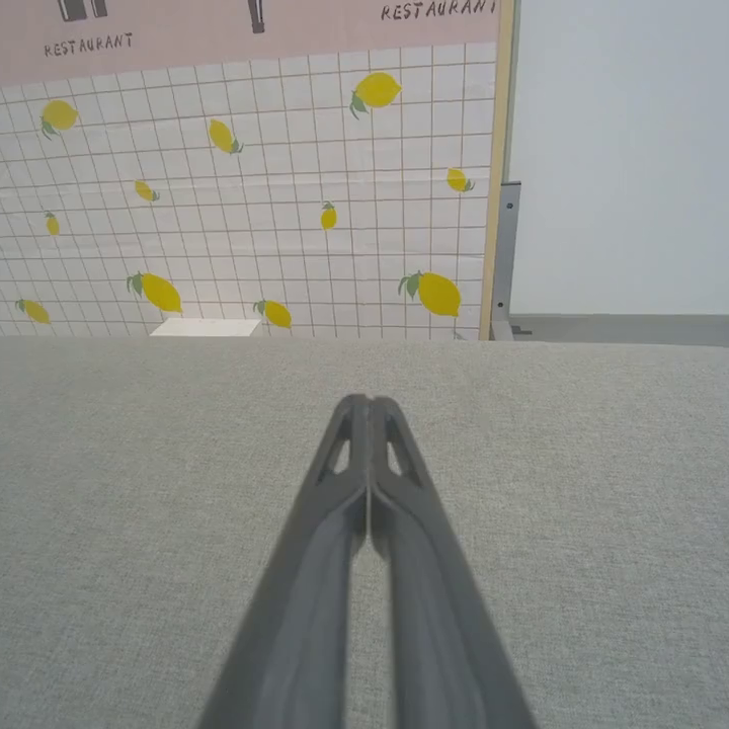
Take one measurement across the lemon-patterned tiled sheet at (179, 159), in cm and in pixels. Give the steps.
Actual span ≈ 48.1 cm
Endpoints: (179, 67), (179, 315)
Span in the image = 315 - 67 = 248 px
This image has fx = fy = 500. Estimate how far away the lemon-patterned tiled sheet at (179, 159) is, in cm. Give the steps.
Depth = focal length · actual span / span in the image = 500 · 48.1 / 248 = 97.0 cm
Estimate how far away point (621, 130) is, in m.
0.939
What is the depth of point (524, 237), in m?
1.070
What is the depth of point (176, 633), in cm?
23.7
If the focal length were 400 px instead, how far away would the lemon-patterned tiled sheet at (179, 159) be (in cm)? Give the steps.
Depth = focal length · actual span / span in the image = 400 · 48.1 / 248 = 77.6 cm
